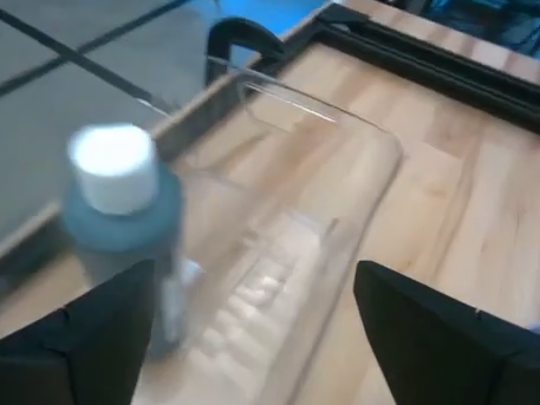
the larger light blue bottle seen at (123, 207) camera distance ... 14 cm
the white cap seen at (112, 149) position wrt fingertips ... left 5 cm, up 3 cm, forward 4 cm
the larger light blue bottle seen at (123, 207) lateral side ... left
